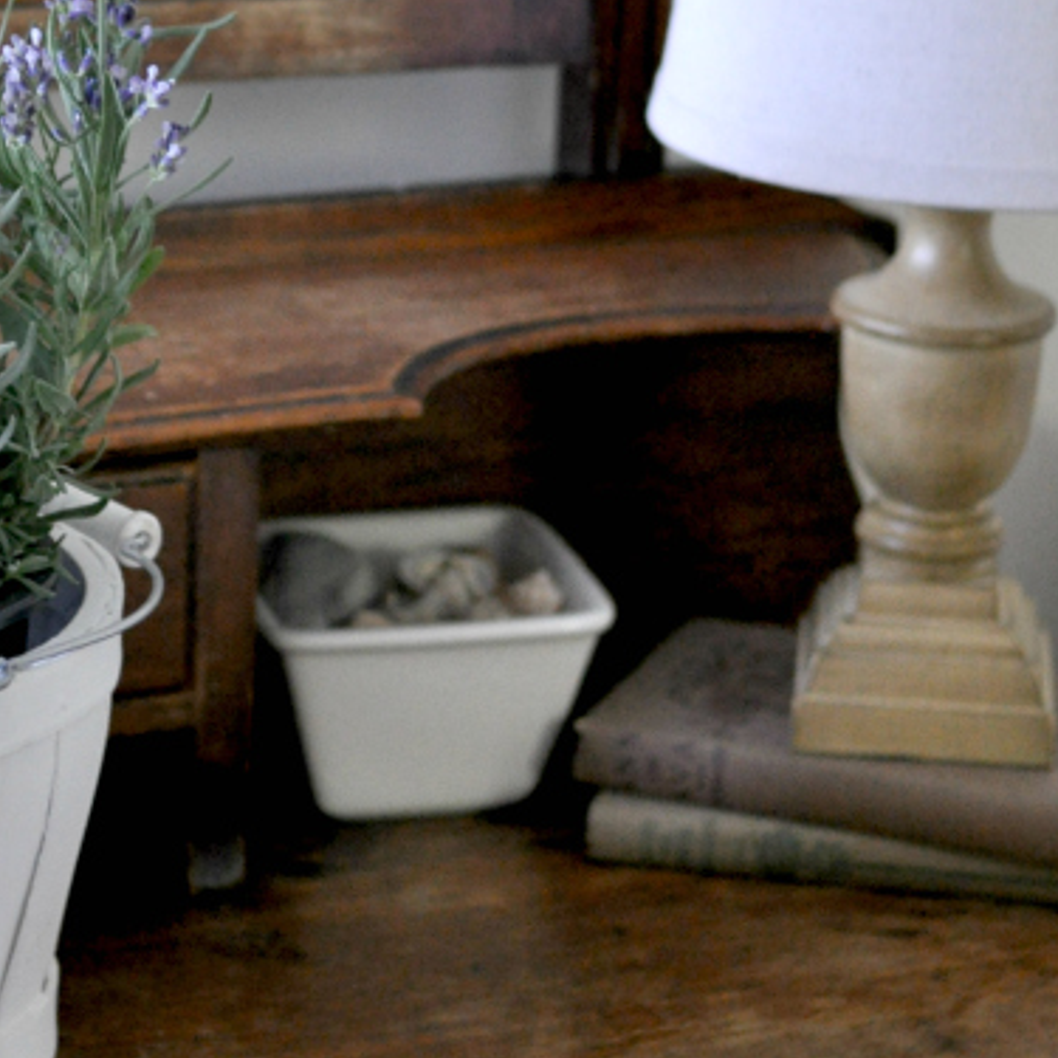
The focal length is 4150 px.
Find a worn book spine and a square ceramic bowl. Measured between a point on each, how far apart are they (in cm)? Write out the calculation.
Worn book spine: pixel (853, 794), depth: about 147.9 cm
Square ceramic bowl: pixel (438, 672), depth: about 151.4 cm
Difference in the image plane: about 15.0 cm
Depth difference = 151.4 - 147.9 = 3.5 cm
Straight-line distance = sqrt(difference in the image plane^2 + depth difference^2) = sqrt(15.0^2 + 3.5^2) = 15.4 cm
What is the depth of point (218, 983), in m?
1.42
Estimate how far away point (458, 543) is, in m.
1.62
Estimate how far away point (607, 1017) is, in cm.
139.5
